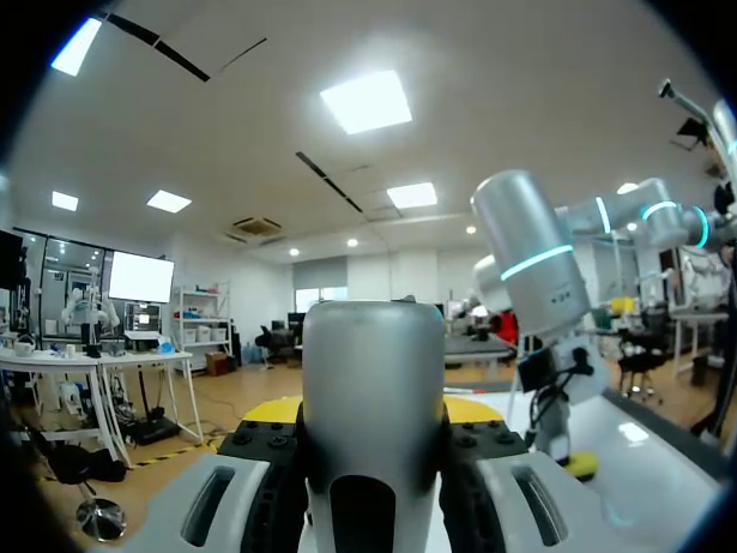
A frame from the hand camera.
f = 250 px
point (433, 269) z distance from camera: 507cm
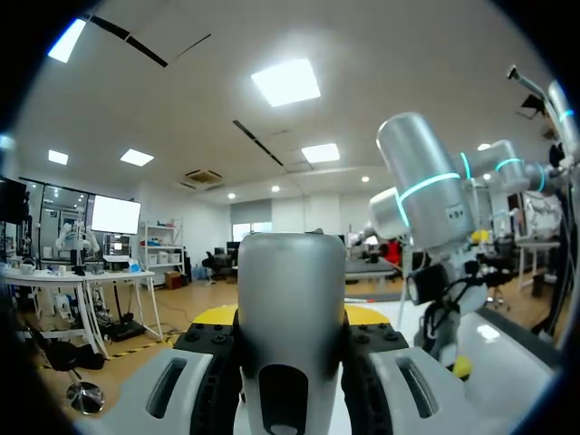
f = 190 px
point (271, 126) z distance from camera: 247cm
